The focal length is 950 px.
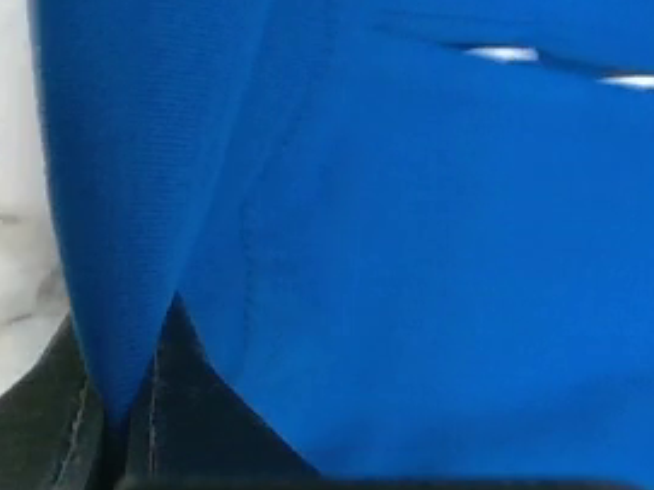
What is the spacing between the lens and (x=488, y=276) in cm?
20.7

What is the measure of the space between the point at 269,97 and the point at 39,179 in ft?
0.16

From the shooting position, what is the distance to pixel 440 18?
0.20 metres

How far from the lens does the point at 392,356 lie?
200 mm

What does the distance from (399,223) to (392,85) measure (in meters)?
0.03

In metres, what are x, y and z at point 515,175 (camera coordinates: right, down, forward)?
(0.039, -0.015, 0.207)

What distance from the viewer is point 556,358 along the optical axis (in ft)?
0.71

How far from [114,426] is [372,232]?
4.25 inches

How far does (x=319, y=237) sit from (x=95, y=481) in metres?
0.11

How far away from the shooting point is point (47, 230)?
18.6 cm

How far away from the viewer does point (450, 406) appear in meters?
0.21

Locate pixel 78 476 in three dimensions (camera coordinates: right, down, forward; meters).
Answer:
(-0.021, 0.019, 0.078)

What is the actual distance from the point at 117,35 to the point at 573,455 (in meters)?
0.14

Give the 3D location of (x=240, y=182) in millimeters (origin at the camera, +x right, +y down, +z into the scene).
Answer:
(-17, -12, 178)

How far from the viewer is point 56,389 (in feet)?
0.33

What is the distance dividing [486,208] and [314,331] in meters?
0.05

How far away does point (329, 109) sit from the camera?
0.19 metres

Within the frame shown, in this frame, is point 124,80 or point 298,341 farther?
point 298,341

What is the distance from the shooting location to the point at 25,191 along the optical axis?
0.601ft
